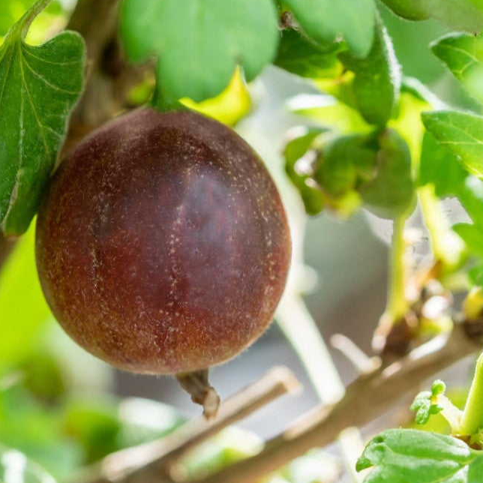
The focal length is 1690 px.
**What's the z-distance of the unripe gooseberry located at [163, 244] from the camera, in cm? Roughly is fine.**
14 cm

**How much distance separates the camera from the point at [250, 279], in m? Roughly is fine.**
0.14 m

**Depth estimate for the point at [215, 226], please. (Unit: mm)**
142 mm

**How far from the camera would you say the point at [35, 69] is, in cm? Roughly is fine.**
14 cm

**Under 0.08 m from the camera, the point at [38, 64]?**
No

